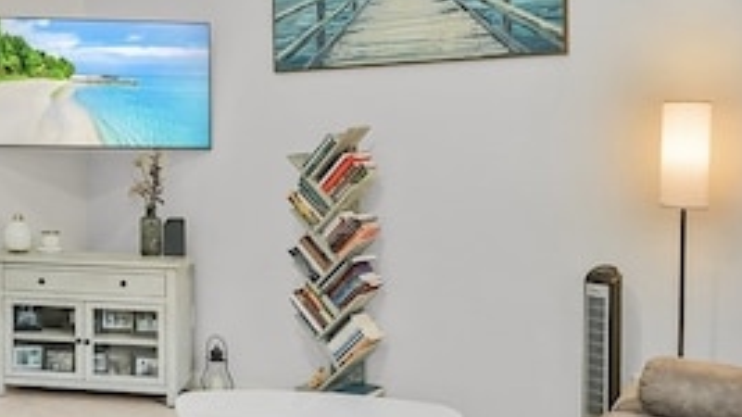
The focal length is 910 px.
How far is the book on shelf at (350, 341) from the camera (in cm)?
396.5
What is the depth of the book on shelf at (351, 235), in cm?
398.0
